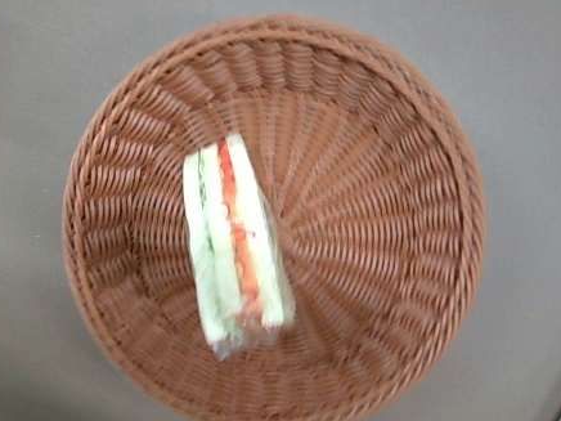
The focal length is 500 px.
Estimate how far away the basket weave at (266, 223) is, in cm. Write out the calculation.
Actual size ≈ 28.8 cm
Edges: (70, 174), (477, 276)
Apparent size = √((477 − 70)² + (276 − 174)²) = 420 px
Distance = focal length × actual size ÷ apparent size = 500 × 28.8 ÷ 420 = 34.3 cm
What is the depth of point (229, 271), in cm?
29.6
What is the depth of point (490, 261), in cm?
39.8
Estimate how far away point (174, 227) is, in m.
0.386
